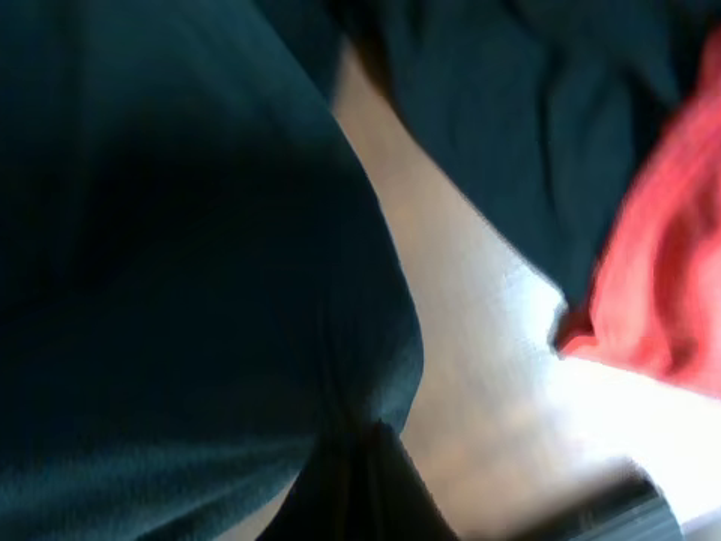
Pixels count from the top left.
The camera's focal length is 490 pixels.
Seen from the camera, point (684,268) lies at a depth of 254 mm.
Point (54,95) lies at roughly 208 mm from the camera.
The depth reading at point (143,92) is 210 mm.
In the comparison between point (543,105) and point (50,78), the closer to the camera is point (50,78).
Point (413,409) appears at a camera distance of 292 mm.
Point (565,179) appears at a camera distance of 251 mm.
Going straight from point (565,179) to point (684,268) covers 79 mm.
